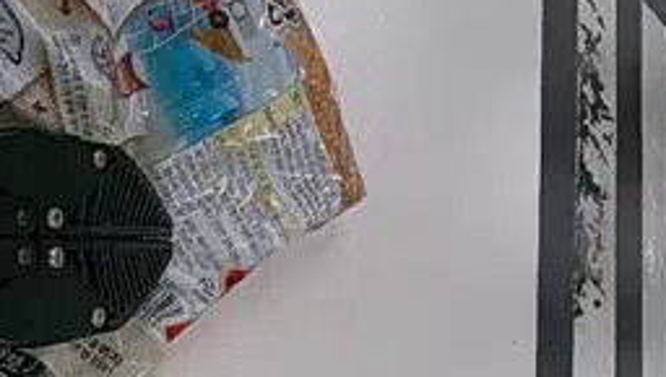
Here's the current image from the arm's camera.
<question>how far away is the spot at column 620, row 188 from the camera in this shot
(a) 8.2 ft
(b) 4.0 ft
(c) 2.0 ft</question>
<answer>(a)</answer>
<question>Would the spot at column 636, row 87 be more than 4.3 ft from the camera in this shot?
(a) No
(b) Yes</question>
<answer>(b)</answer>
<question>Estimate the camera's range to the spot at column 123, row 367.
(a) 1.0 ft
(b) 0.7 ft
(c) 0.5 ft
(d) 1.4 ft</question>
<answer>(b)</answer>
